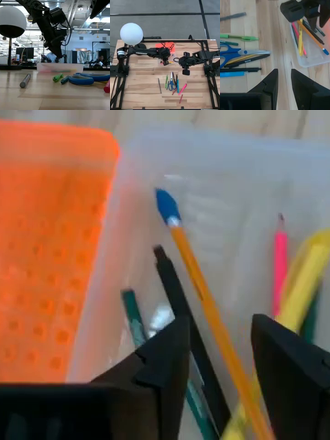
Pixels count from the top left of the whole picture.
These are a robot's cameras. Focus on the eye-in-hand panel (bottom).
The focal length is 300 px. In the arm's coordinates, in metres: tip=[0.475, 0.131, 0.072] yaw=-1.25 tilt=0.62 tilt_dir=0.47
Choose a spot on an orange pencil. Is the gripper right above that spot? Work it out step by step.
Orange pencil: pixel (203, 302)
Spot straight below the gripper: (226, 340)
Gap right in the picture ≈ -0.013 m
Gap up in the picture ≈ 0.022 m
Picture right, in the arm's axes = (cos(yaw), sin(yaw)) = (cos(-1.25), sin(-1.25)) = (0.315, -0.949)
Picture up, in the arm's axes = (-sin(yaw), cos(yaw)) = (0.949, 0.315)
Move = gap right · picture right + gap up · picture up = -0.013 · (0.315, -0.949) + 0.022 · (0.949, 0.315) = (0.017, 0.019) m
Goal = tip + move = (0.475, 0.131) + (0.017, 0.019) = (0.492, 0.150) m
Length of the move = √(0.017² + 0.019²) = 0.025 m
Lined up (within 0.02 m)? 0.025 ≥ 0.02, so no
